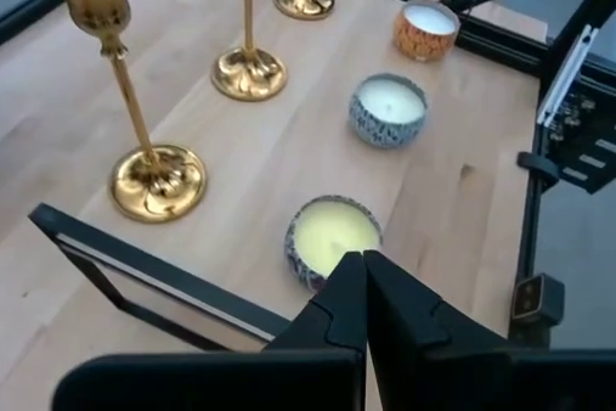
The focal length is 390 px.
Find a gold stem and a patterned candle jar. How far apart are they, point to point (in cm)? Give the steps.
Gold stem: at (119, 65), depth ≈ 19.1 cm
Patterned candle jar: at (389, 100), depth ≈ 32.7 cm
Offset across the image ≈ 15.6 cm
Depth offset = 32.7 - 19.1 = 13.6 cm
Total distance = √(offset across the image² + depth offset²) = √(15.6² + 13.6²) = 20.7 cm
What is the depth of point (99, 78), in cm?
52.1
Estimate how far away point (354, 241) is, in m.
0.246
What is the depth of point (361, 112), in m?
0.311
